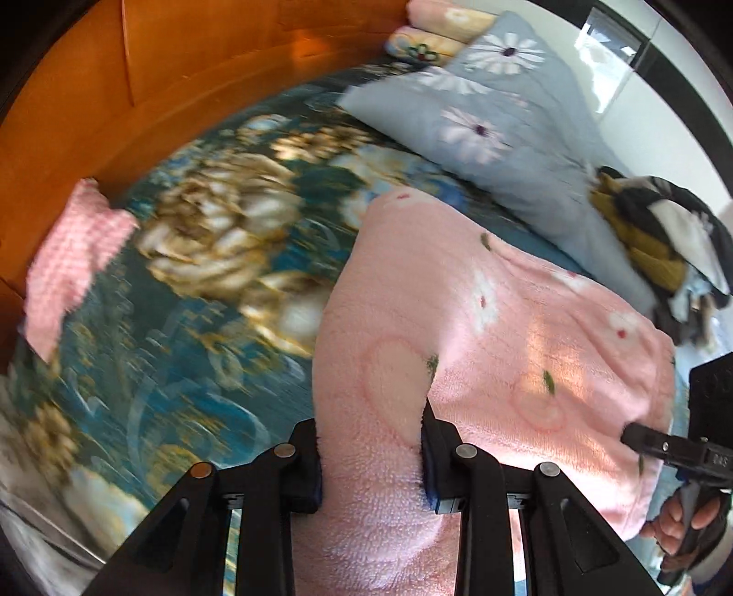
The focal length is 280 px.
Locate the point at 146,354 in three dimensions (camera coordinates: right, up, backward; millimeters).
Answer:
(-220, -32, -212)

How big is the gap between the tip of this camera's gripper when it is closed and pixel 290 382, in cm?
13.2

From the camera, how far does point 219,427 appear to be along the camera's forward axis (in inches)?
8.20

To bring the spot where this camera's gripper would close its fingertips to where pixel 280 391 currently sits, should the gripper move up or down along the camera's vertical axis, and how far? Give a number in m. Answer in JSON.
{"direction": "down", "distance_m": 0.027}

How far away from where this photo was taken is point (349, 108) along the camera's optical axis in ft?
1.194

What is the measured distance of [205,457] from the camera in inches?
7.61

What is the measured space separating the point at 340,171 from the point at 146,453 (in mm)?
412

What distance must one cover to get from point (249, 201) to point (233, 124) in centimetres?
23.1

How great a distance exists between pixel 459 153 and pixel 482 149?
3.8cm

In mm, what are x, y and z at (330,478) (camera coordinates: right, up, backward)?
(-13, -50, -79)

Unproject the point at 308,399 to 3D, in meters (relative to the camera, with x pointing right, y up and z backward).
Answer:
(-0.055, -0.069, -0.238)

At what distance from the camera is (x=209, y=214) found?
289mm

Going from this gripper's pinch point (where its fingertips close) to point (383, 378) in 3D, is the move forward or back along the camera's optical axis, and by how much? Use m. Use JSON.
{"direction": "back", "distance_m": 0.026}

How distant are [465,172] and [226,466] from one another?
468 millimetres

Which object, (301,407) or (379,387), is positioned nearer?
(379,387)

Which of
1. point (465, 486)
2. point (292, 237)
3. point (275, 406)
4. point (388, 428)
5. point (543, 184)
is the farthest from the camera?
point (543, 184)

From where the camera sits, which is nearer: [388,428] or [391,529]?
[391,529]

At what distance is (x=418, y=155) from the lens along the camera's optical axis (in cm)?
40.6

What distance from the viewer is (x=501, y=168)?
1.110 feet

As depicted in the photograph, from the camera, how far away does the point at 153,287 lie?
23.9cm

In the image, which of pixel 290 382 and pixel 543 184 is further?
pixel 543 184

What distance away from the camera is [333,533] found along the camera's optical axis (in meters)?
0.068

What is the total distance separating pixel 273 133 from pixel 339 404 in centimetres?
46.0

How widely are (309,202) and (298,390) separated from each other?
0.741ft

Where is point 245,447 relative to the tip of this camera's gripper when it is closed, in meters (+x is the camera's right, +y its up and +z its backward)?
(-0.106, -0.073, -0.077)

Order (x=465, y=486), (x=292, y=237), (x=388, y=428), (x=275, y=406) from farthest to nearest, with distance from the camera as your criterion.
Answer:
(x=292, y=237), (x=275, y=406), (x=388, y=428), (x=465, y=486)

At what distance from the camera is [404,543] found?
0.230ft
